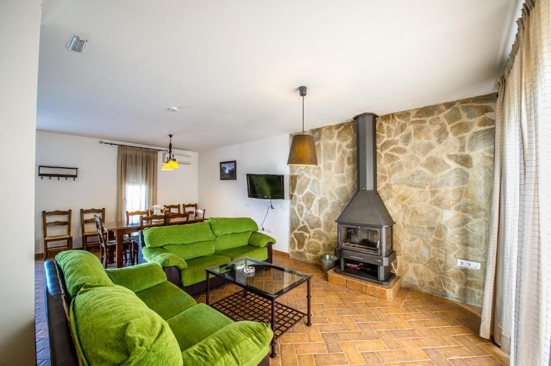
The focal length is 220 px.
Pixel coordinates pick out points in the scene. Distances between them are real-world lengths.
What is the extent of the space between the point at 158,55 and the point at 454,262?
12.2 ft

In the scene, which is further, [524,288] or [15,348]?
[524,288]

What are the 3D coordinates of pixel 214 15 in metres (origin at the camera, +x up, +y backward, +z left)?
(1.02, -1.34, 0.37)

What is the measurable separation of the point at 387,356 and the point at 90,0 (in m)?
3.12

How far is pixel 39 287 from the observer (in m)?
2.88

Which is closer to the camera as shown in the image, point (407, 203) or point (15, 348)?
point (15, 348)

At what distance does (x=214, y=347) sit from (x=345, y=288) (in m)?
2.29

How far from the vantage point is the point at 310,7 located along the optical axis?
128cm

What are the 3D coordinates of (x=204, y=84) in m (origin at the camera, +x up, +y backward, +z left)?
(1.00, -2.25, 0.72)

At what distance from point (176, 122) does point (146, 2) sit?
95.1 inches

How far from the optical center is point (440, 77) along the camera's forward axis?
2104mm

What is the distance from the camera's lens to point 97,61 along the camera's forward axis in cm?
183

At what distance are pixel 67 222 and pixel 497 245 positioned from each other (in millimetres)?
6367

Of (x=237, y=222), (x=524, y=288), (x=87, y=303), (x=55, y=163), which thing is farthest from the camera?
(x=55, y=163)

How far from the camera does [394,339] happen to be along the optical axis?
196 centimetres

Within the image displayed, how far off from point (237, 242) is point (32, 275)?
2408 millimetres

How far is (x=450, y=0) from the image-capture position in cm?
125

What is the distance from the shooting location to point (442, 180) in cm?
274

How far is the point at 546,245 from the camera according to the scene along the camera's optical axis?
115 centimetres

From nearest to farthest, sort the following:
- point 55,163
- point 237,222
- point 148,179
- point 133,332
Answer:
point 133,332 < point 237,222 < point 55,163 < point 148,179

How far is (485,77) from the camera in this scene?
6.98 feet

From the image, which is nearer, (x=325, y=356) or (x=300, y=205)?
(x=325, y=356)

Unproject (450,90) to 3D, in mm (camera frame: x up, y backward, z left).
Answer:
(994, -2373, -1865)
